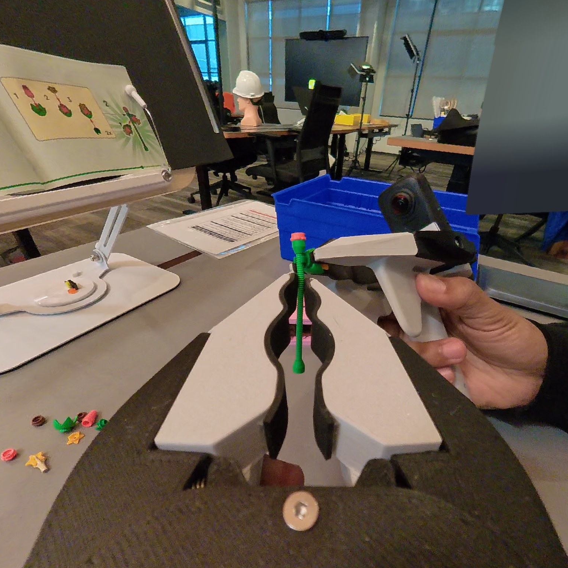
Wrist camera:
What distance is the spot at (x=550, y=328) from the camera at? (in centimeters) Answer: 20.8 cm
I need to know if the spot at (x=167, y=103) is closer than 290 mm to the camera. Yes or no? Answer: no
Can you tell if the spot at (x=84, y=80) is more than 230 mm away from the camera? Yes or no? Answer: yes
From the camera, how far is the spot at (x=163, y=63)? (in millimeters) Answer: 384 mm
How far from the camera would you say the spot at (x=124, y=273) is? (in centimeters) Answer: 43.8 cm
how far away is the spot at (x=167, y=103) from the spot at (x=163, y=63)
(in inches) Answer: 1.8 in
